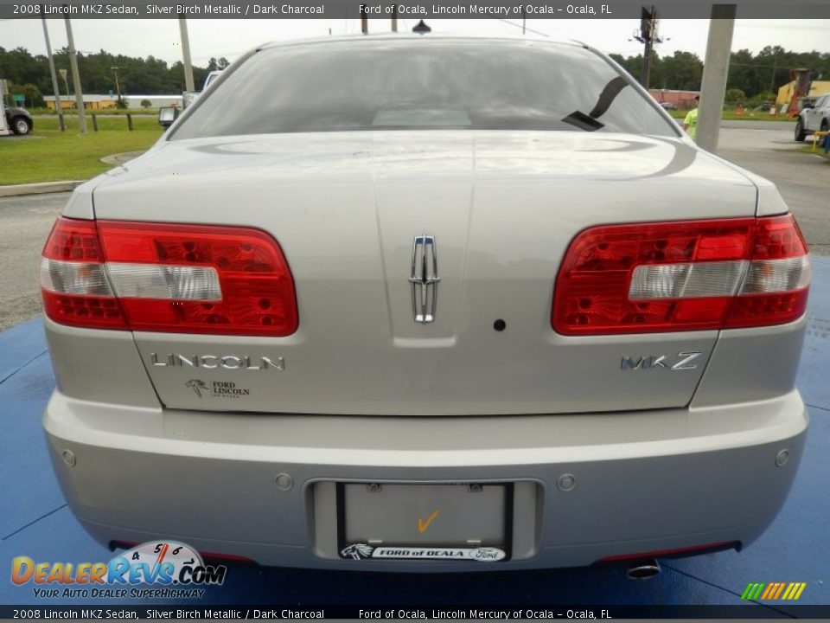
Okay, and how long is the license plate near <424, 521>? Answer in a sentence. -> The longest measurement of the license plate near <424, 521> is around 0.34 meters.
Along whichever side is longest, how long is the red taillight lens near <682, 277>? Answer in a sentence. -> Lengthwise, the red taillight lens near <682, 277> comes in at around 0.48 meters.
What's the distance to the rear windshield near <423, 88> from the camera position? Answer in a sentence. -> The camera is separated from the rear windshield near <423, 88> by 2.54 meters.
